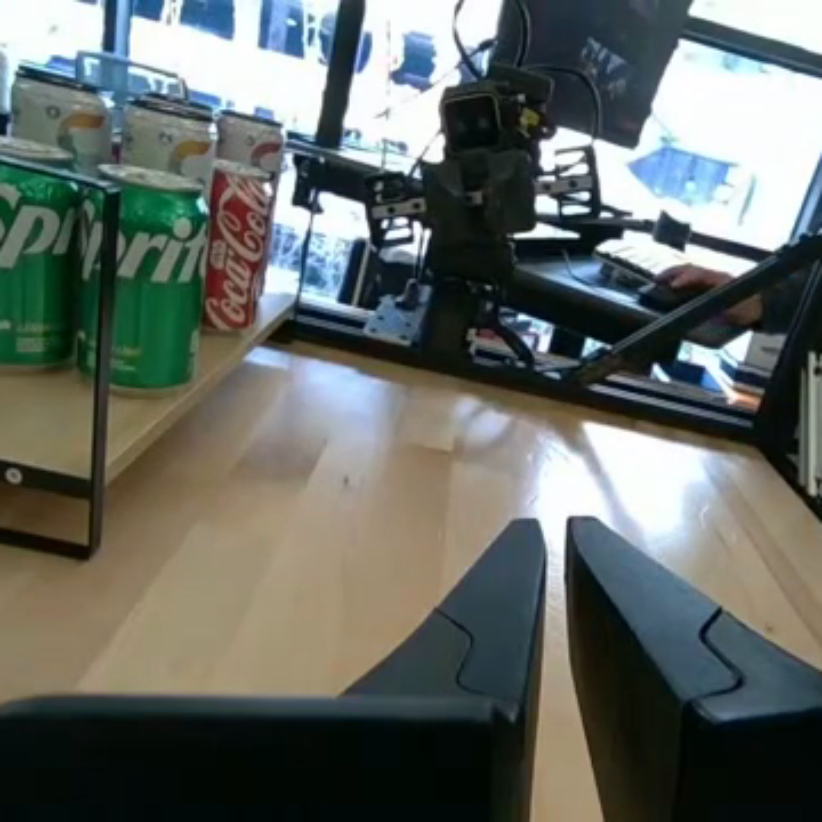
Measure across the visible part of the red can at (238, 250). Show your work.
Physical size: about 12.2 cm
Edges: (234, 330), (243, 166)
Size in the image = sqrt((243 - 234)^2 + (330 - 166)^2) = 164 px
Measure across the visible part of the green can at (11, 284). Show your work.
Physical size: about 10.9 cm
Edges: (11, 170), (11, 368)
Size in the image = 368 - 170 = 198 px
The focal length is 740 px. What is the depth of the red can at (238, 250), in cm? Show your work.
Depth = focal length * physical size / size in the image = 740 * 12.2 / 164 = 55.0 cm
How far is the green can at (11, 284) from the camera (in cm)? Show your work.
Depth = focal length * physical size / size in the image = 740 * 10.9 / 198 = 40.7 cm
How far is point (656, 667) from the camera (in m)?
0.06
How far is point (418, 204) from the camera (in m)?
0.60
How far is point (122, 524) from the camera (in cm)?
39.2
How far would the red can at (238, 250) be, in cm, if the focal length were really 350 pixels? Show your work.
Depth = focal length * physical size / size in the image = 350 * 12.2 / 164 = 26.0 cm
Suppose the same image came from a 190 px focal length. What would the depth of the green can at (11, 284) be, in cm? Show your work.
Depth = focal length * physical size / size in the image = 190 * 10.9 / 198 = 10.5 cm
